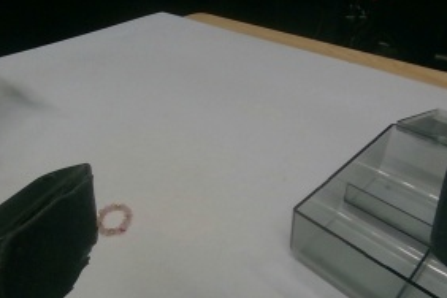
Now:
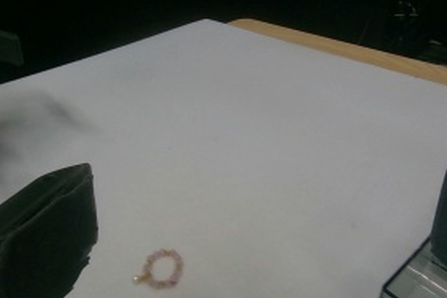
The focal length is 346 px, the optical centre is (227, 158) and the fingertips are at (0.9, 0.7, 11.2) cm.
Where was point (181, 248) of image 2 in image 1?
[131, 202]
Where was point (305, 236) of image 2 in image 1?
[241, 190]
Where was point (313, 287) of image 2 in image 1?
[245, 227]
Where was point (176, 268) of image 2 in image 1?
[125, 218]
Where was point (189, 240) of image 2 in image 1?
[138, 196]
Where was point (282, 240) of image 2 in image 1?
[221, 193]
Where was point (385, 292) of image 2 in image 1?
[297, 212]
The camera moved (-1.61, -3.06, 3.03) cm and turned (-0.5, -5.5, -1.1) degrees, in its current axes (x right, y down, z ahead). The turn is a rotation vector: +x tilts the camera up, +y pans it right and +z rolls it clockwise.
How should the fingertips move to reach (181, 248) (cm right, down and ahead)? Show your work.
Match in image 1: (131, 202)
Lens distortion: small
With the camera's turn undone = (131, 202) rotated by (0.5, 5.5, 1.1) degrees = (165, 197)
Shift in y = 197 - 248 = -51 px
Pixels from centre = 197 - 158 = 39 px
Depth = (focal length · move down - pixels from centre · move ahead) / shift = (346 · (-3.06) - 39 · 3.03) / (-51) = (-1058.76 - 118.17) / (-51) = -1176.93 / (-51) = 23.1 cm
Right of the camera = (x - centre x) · depth / focal length = (181 - 227) · 23.1 / 346 = -3.1 cm
Down from the camera = (y - centre y) · depth / focal length = (248 - 158) · 23.1 / 346 = 6.0 cm
From the fingertips = (right, down, depth) - fingertips = (-3.1, 6.0, 23.1) - (0.9, 0.7, 11.2) = (-4.0, 5.3, 11.9) cm
If I closed now, would that point be between the fingertips? no
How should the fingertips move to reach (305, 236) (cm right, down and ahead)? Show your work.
Match in image 1: (241, 190)
Lens distortion: small
With the camera's turn undone = (241, 190) rotated by (0.5, 5.5, 1.1) degrees = (274, 188)
Shift in y = 188 - 236 = -48 px
Pixels from centre = 188 - 158 = 30 px
Depth = (focal length · move down - pixels from centre · move ahead) / shift = (346 · (-3.06) - 30 · 3.03) / (-48) = (-1058.76 - 90.9) / (-48) = -1149.66 / (-48) = 24.0 cm
Right of the camera = (x - centre x) · depth / focal length = (305 - 227) · 24.0 / 346 = 5.4 cm
Down from the camera = (y - centre y) · depth / focal length = (236 - 158) · 24.0 / 346 = 5.4 cm
From the fingertips = (right, down, depth) - fingertips = (5.4, 5.4, 24.0) - (0.9, 0.7, 11.2) = (4.5, 4.7, 12.8) cm
If I closed now, would that point be between the fingertips? no
